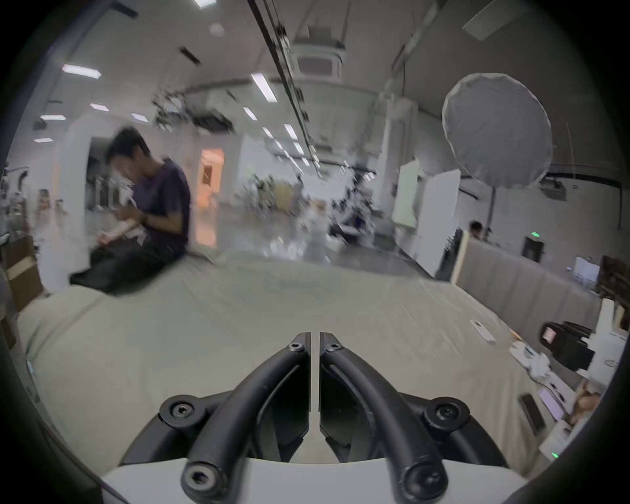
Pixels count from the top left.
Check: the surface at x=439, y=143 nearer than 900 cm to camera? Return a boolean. true
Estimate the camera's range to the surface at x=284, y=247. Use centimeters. 313.5 cm
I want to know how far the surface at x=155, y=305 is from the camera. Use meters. 0.420 m
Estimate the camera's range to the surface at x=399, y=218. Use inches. 160.8 in
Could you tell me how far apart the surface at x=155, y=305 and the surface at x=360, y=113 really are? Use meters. 7.496 m
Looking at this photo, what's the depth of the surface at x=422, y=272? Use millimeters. 3049 mm
